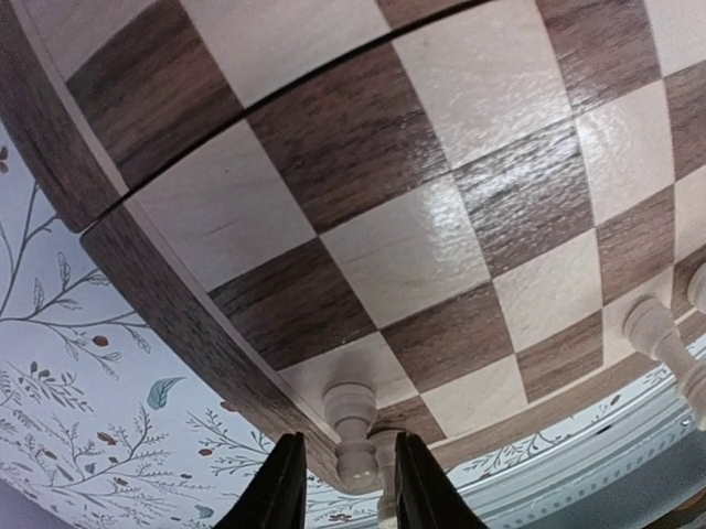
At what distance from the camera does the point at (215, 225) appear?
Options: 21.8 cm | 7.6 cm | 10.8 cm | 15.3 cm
7.6 cm
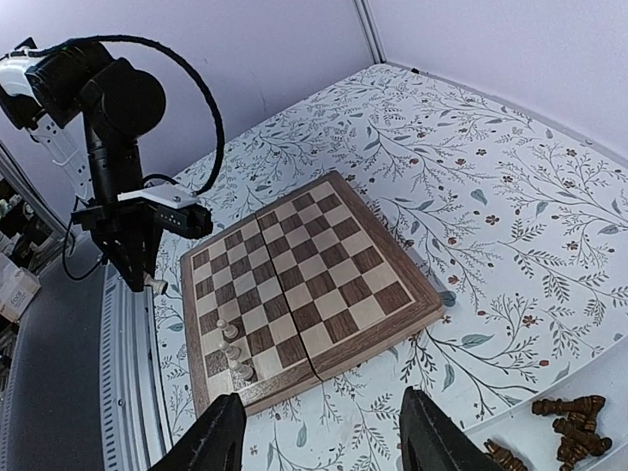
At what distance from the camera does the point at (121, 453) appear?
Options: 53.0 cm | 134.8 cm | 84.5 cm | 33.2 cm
33.2 cm
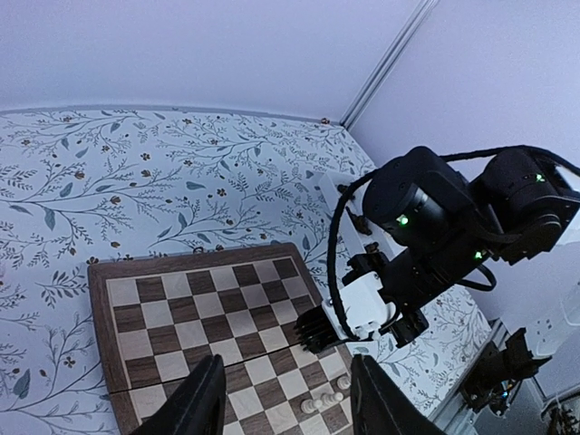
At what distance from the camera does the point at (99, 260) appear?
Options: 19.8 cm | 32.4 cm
32.4 cm
